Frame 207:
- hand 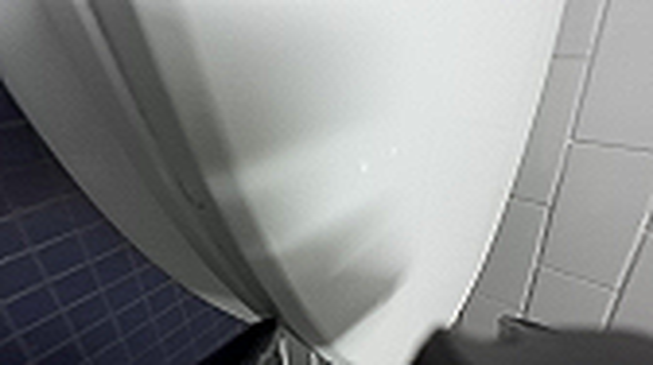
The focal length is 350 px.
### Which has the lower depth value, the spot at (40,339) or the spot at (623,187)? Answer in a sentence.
Measured from the camera, the closer of the spot at (40,339) and the spot at (623,187) is the spot at (623,187).

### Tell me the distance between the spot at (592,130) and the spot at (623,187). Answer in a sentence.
The spot at (592,130) and the spot at (623,187) sit about 6.6 cm from each other.

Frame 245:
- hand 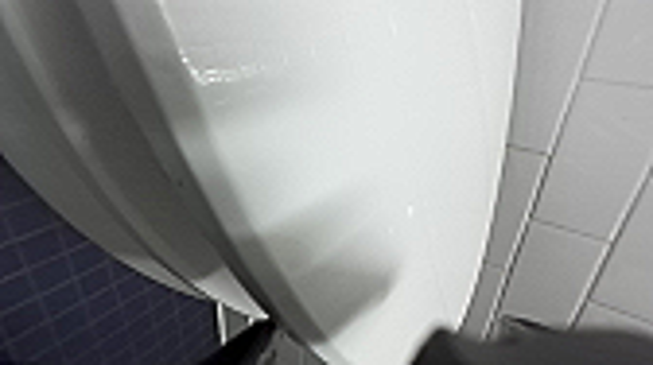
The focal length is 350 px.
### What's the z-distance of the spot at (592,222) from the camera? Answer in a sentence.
The spot at (592,222) has a depth from the camera of 37.3 cm.

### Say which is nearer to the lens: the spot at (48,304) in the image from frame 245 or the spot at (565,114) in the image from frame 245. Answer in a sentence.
When the spot at (48,304) in the image from frame 245 and the spot at (565,114) in the image from frame 245 are compared by distance to the camera, the closer is the spot at (565,114) in the image from frame 245.

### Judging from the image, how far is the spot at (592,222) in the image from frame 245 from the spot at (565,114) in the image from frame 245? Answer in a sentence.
A string stretched from the spot at (592,222) in the image from frame 245 to the spot at (565,114) in the image from frame 245 would measure 12.2 cm.

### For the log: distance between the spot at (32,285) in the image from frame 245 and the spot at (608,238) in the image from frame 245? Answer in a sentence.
A string stretched from the spot at (32,285) in the image from frame 245 to the spot at (608,238) in the image from frame 245 would measure 75.9 cm.

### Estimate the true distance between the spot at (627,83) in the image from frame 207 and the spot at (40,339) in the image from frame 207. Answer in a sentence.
The distance separating the spot at (627,83) in the image from frame 207 and the spot at (40,339) in the image from frame 207 is roughly 75.1 cm.

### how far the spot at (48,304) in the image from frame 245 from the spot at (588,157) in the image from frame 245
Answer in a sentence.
A straight line from the spot at (48,304) in the image from frame 245 to the spot at (588,157) in the image from frame 245 would be 76.1 cm long.

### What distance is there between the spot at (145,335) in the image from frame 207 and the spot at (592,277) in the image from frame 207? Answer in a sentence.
From the spot at (145,335) in the image from frame 207 to the spot at (592,277) in the image from frame 207 it is 66.3 cm.

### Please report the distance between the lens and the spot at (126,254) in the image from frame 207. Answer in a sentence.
Seen from the camera, the spot at (126,254) in the image from frame 207 lies at a depth of 54.3 cm.

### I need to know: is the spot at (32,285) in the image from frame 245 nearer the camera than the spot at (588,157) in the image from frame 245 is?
no

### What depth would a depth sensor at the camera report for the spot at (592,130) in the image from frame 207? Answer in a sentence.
The spot at (592,130) in the image from frame 207 lies at roughly 34.5 cm from the camera.

